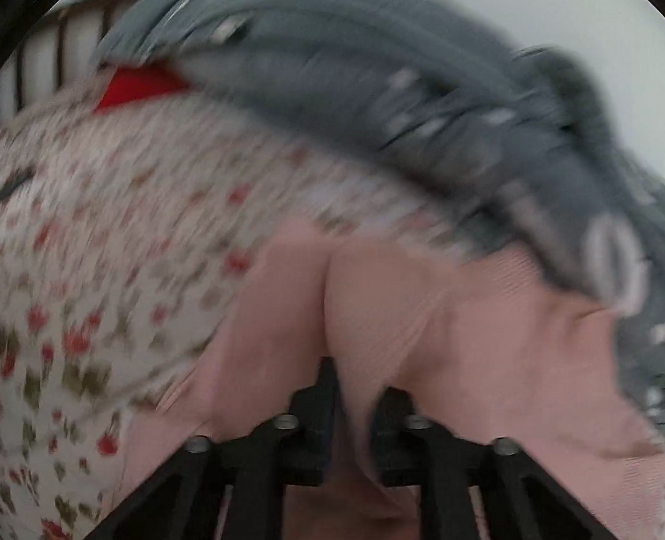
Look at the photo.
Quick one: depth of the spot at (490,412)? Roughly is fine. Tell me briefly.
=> 130 millimetres.
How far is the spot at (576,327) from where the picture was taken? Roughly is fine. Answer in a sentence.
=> The spot at (576,327) sits about 171 millimetres away.
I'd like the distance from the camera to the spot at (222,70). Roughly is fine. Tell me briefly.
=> Somewhere near 332 millimetres.
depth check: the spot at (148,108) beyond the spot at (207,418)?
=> Yes.
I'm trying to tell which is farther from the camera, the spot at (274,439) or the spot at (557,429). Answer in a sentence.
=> That's the spot at (557,429).
